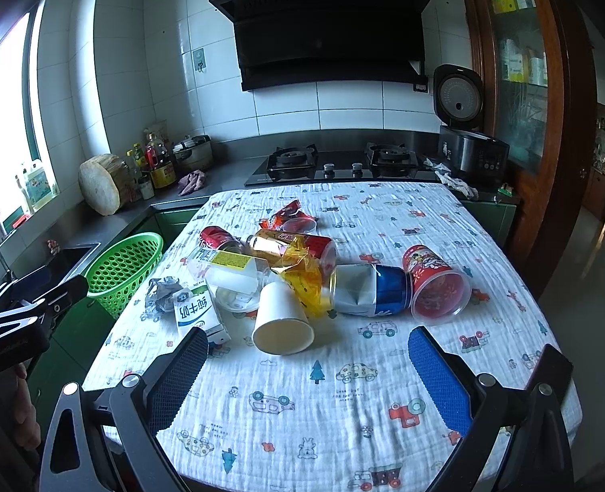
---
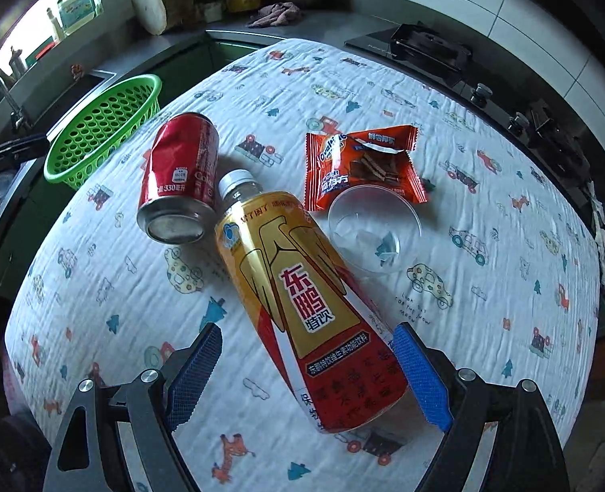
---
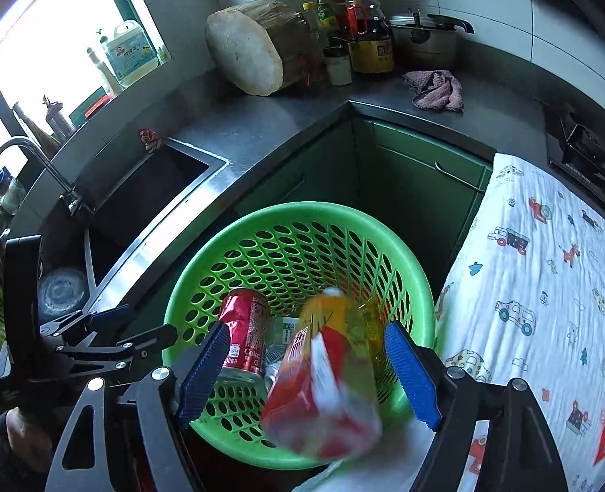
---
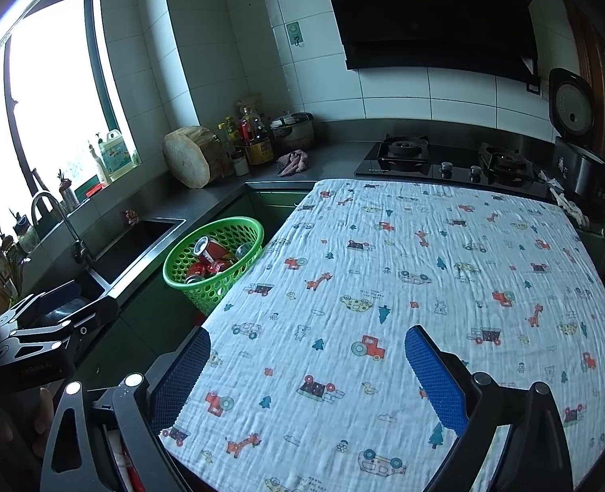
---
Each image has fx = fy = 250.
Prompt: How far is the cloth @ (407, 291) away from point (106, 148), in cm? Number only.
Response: 128.5

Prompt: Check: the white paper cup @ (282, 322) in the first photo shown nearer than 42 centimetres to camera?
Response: Yes.

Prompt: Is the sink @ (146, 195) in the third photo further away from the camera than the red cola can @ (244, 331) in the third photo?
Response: Yes.

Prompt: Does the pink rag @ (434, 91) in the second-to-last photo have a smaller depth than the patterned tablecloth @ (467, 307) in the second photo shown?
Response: No.

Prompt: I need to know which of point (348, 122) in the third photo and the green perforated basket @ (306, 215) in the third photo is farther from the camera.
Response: point (348, 122) in the third photo

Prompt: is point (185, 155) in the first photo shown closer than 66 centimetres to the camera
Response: No.

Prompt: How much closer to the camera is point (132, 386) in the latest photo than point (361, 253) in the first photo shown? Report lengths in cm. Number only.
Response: 39.3

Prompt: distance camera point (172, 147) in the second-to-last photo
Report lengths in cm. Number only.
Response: 56.1

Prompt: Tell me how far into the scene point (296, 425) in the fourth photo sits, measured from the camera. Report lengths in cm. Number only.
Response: 23.2

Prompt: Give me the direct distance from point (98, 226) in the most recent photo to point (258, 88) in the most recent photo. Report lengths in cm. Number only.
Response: 110.4

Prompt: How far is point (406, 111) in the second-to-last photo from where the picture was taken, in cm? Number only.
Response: 40.4

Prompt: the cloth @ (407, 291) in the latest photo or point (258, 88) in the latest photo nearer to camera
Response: cloth @ (407, 291) in the latest photo

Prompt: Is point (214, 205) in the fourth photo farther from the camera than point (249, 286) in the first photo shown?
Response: Yes.

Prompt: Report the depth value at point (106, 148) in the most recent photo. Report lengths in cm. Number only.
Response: 81.5

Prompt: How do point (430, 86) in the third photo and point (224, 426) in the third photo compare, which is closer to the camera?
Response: point (224, 426) in the third photo

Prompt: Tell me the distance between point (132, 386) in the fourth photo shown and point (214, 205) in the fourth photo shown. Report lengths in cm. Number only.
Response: 85.9

